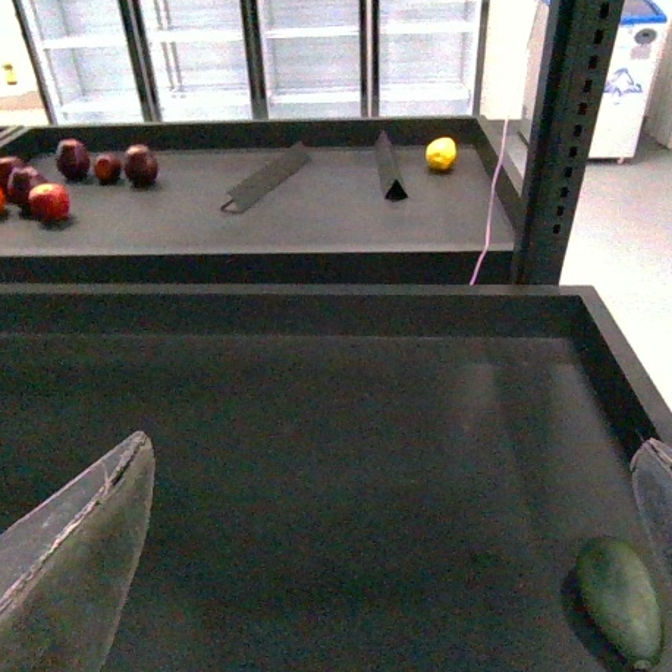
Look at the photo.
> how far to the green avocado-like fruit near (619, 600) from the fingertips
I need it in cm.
around 44.2 centimeters
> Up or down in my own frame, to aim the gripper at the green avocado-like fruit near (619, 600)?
down
